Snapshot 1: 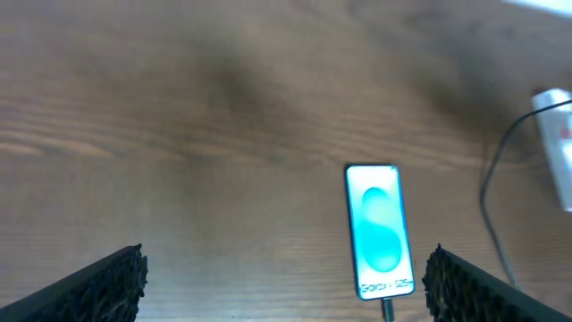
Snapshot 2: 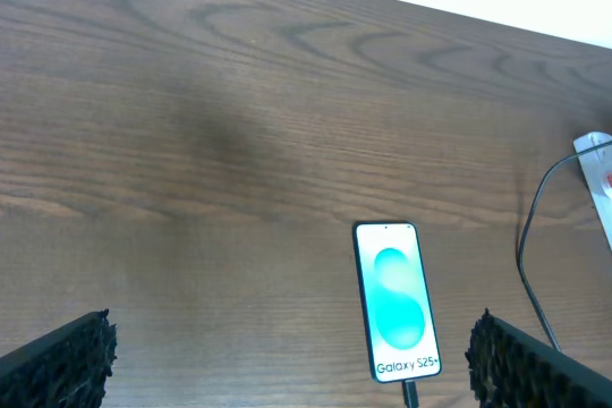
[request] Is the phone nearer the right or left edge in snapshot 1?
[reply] right
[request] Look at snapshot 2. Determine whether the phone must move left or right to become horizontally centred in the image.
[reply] left
